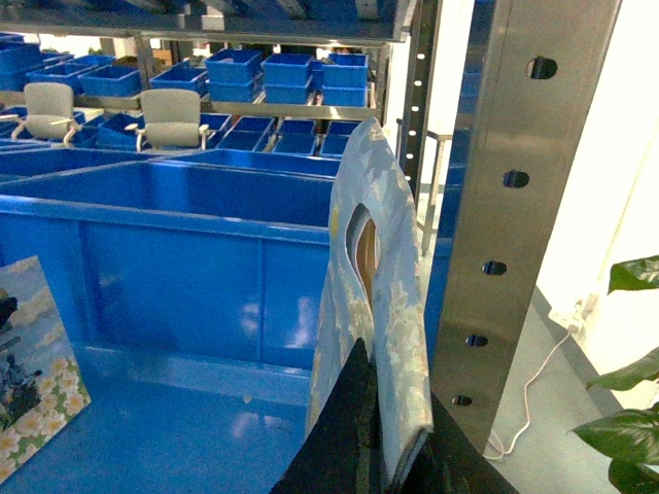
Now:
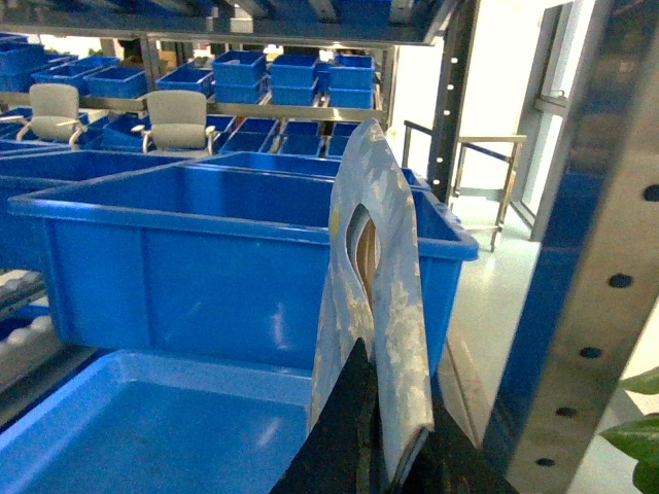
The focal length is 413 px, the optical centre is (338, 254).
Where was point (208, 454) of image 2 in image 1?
[134, 443]
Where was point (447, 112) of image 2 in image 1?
[415, 108]
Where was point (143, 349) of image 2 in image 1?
[87, 341]
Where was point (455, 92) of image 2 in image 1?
[423, 88]
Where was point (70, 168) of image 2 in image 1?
[50, 165]
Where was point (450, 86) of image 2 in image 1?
[418, 82]
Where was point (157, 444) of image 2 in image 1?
[84, 433]
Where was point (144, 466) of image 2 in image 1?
[67, 455]
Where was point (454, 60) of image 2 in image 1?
[421, 56]
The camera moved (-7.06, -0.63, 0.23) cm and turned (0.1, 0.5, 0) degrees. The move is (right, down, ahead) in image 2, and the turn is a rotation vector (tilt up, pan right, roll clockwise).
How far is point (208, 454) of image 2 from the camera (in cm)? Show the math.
Match in image 1: (134, 443)
Lens distortion: small
Without the rotation = (134, 443) rotated by (-0.1, -0.5, 0) degrees = (129, 445)
Parallax in x = 129 - 208 = -79 px
Pixels from centre = 129 - 338 = -209 px
Depth = (focal length * move right - pixels from centre * move ahead) / parallax = (413 * (-7.06) - (-209) * 0.23) / (-79) = (-2915.78 - (-48.07)) / (-79) = -2867.71 / (-79) = 36.3 cm
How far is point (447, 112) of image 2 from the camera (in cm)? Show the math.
Match in image 1: (415, 108)
Lens distortion: small
Without the rotation = (415, 108) rotated by (-0.1, -0.5, 0) degrees = (411, 109)
Parallax in x = 411 - 447 = -36 px
Pixels from centre = 411 - 338 = 73 px
Depth = (focal length * move right - pixels from centre * move ahead) / parallax = (413 * (-7.06) - 73 * 0.23) / (-36) = (-2915.78 - 16.79) / (-36) = -2932.57 / (-36) = 81.5 cm
